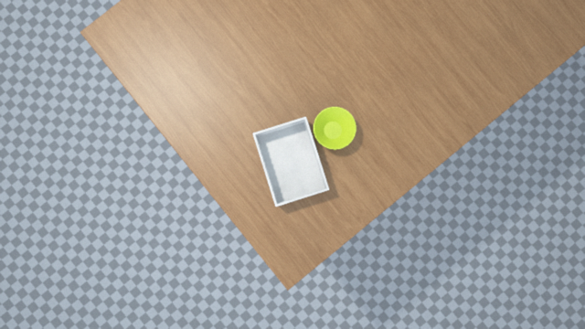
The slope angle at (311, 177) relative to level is 0°.
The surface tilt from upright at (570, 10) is 90°.
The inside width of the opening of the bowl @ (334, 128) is 4 inches.
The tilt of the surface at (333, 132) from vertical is 90°.
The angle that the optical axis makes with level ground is 88°.
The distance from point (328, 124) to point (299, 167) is 5 inches.
